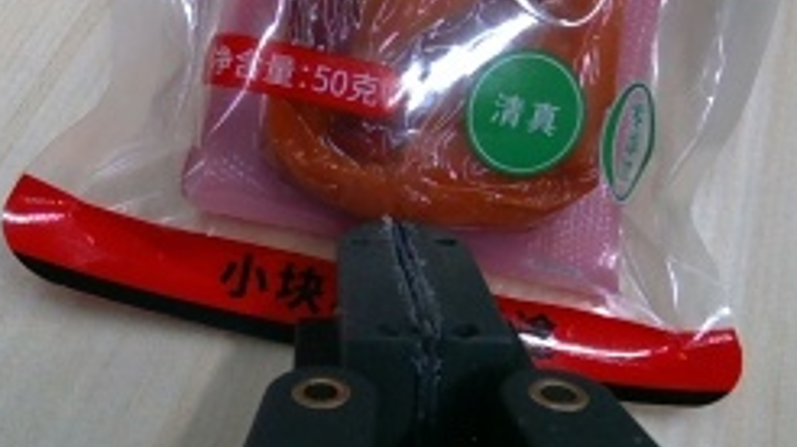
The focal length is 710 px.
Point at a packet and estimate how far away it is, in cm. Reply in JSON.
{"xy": [442, 40], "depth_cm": 9.3}
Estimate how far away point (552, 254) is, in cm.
9.9
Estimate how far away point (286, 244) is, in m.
0.099
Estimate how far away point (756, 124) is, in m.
0.140
